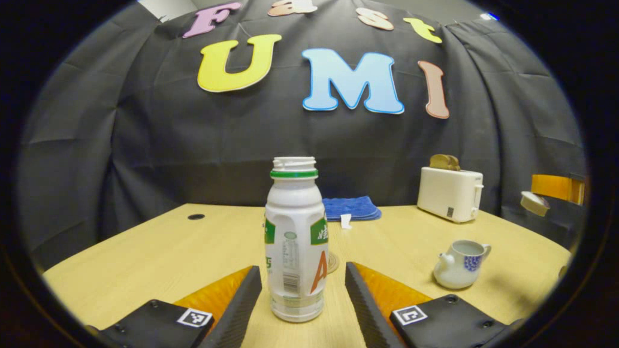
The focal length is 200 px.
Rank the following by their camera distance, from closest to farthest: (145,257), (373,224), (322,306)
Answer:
(322,306) < (145,257) < (373,224)

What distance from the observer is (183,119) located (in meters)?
0.615

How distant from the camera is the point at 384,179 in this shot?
2.162ft

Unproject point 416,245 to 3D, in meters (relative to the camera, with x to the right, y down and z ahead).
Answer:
(0.236, 0.172, 0.346)

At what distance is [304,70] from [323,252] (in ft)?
2.312

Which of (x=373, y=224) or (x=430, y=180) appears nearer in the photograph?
(x=373, y=224)

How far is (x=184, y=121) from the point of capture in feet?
2.019

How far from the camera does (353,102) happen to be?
2.073 ft

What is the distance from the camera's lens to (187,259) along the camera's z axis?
27.5cm

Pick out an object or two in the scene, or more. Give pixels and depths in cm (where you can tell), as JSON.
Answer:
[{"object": "teapot lid", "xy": [533, 203]}, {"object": "wooden table", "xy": [167, 259], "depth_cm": 25.8}, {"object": "water bottle", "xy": [295, 240]}]

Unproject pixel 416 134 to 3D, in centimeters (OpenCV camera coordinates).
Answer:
(41.2, -17.8, 64.6)

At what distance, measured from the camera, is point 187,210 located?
0.581 meters

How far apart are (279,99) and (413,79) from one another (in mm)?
572

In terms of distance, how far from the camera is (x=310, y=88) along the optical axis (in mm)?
630

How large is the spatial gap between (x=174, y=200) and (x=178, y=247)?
0.415m

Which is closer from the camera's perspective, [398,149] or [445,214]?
[445,214]

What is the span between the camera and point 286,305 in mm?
156

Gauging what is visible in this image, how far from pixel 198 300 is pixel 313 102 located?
0.672m
